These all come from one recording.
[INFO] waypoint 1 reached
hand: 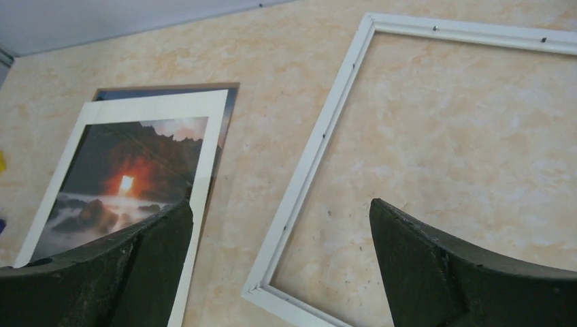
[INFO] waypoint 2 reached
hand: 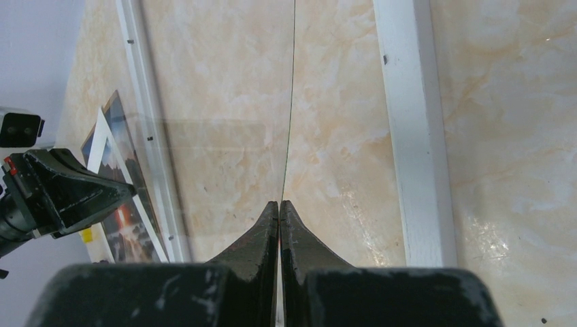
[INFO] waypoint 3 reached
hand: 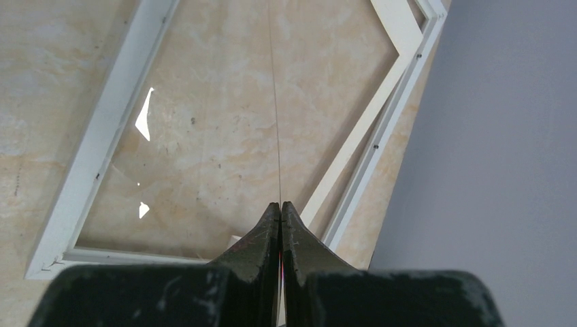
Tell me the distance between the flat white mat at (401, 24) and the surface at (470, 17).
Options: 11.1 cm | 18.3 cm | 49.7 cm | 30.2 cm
18.3 cm
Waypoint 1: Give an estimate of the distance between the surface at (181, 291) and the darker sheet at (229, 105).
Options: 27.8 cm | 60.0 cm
27.8 cm
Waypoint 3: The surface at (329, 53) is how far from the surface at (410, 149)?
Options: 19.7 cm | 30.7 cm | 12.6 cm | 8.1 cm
30.7 cm
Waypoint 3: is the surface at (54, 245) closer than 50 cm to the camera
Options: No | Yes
Yes
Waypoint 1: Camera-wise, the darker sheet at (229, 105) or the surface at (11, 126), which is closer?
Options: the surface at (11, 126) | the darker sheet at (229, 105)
the darker sheet at (229, 105)
